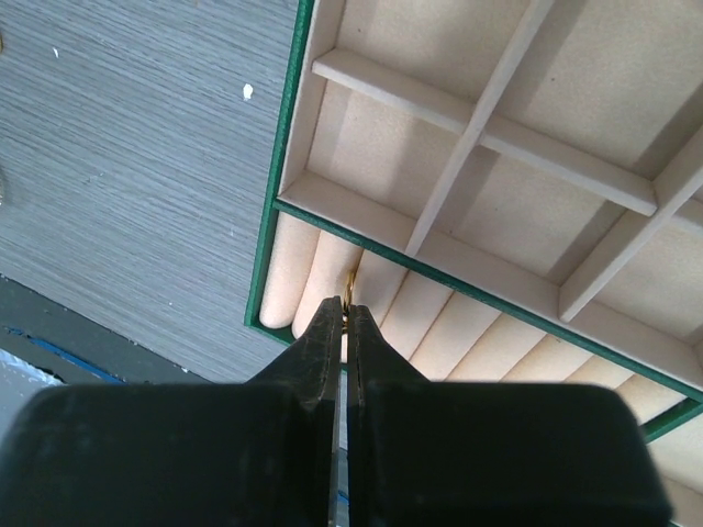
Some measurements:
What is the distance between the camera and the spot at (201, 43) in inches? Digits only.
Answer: 5.4
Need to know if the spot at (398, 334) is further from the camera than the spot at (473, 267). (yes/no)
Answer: Yes.
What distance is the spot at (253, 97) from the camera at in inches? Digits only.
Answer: 5.6
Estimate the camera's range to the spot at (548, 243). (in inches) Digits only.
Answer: 5.2
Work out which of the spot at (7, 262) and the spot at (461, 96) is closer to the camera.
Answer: spot at (461, 96)
